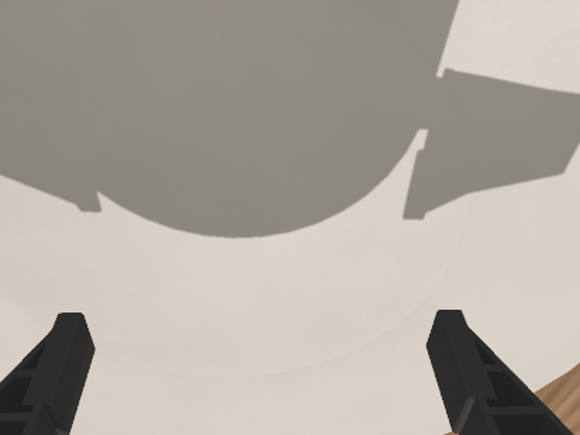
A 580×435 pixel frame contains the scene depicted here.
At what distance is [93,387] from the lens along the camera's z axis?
198 mm

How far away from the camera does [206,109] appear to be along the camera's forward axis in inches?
4.87

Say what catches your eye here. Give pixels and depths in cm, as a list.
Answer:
- plate (268, 178): 13.8 cm

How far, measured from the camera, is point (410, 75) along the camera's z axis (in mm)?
119

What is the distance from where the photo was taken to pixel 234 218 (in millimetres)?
148

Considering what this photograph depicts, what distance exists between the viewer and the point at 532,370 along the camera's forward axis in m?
0.181

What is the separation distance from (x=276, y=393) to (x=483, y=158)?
12.6 cm

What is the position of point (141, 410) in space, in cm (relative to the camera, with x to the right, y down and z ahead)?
(-6.1, 7.9, 20.7)

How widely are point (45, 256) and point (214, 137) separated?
72 millimetres

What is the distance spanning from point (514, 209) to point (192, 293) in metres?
0.103

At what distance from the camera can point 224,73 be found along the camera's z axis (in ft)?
0.387

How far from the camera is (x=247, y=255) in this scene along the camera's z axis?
0.517 ft

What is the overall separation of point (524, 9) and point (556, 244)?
0.072m

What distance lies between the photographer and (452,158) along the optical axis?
5.31 inches

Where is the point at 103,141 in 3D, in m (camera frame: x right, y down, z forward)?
(-0.049, -0.020, 0.129)
